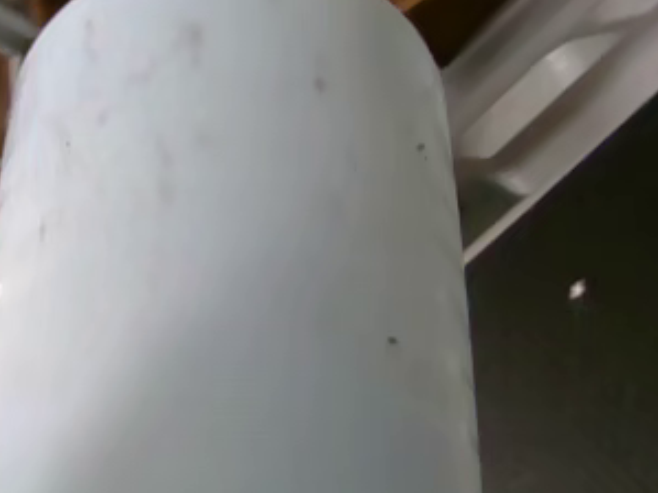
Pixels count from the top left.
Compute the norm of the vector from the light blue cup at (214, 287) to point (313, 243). Approximately 1.1 cm
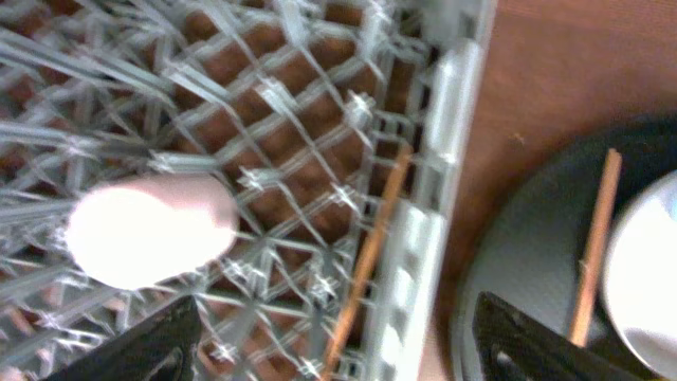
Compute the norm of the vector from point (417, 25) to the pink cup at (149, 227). Approximately 23.9 cm
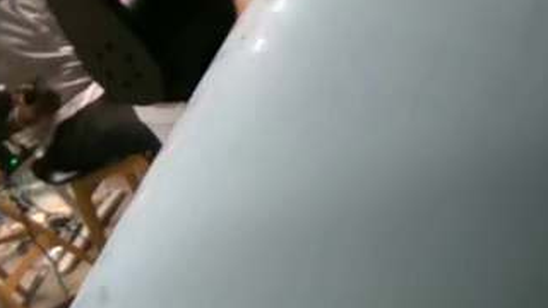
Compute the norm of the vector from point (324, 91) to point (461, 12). Approximately 1.9 cm
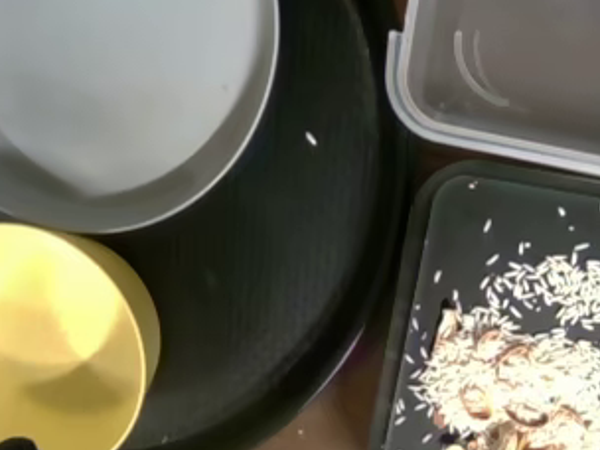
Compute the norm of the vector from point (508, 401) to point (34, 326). Approximately 24.4 cm
